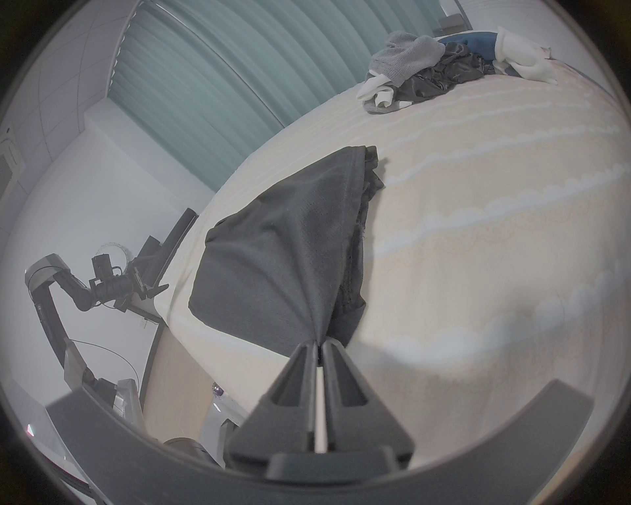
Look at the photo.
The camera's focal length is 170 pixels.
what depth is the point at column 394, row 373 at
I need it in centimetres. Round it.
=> 8 cm.
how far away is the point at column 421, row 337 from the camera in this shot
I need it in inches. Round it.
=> 3 in.
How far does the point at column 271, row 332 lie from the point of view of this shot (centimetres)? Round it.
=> 12 cm.
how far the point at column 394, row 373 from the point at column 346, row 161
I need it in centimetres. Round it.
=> 17 cm.
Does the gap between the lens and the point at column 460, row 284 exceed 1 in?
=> Yes.
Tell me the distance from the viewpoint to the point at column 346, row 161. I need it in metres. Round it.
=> 0.15 m.
